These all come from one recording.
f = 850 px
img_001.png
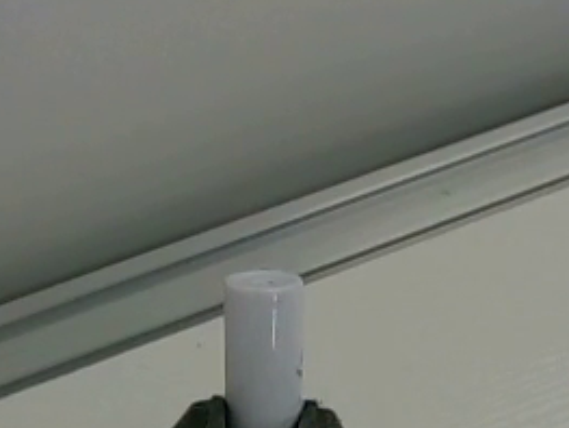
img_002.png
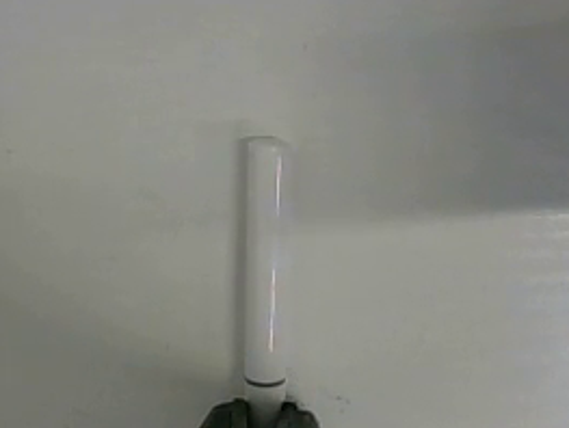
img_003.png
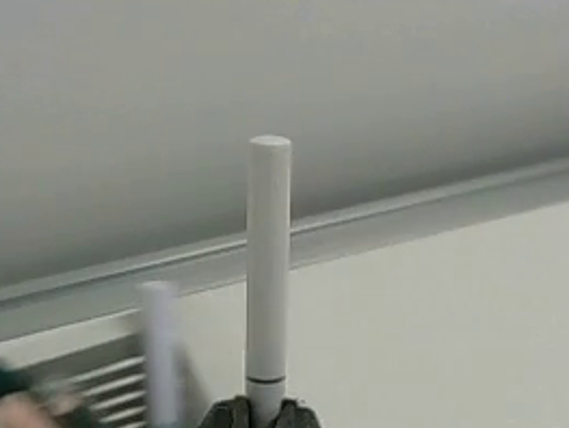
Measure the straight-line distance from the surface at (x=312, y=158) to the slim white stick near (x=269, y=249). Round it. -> 17 inches.
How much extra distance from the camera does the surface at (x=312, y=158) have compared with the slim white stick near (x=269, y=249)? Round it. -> 17 inches.
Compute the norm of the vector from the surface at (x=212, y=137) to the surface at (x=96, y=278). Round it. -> 4 inches.
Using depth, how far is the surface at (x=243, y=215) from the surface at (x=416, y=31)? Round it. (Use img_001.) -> 5 inches.
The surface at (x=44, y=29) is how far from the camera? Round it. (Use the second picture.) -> 5 inches.
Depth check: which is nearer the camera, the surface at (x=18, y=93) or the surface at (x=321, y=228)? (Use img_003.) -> The surface at (x=18, y=93).
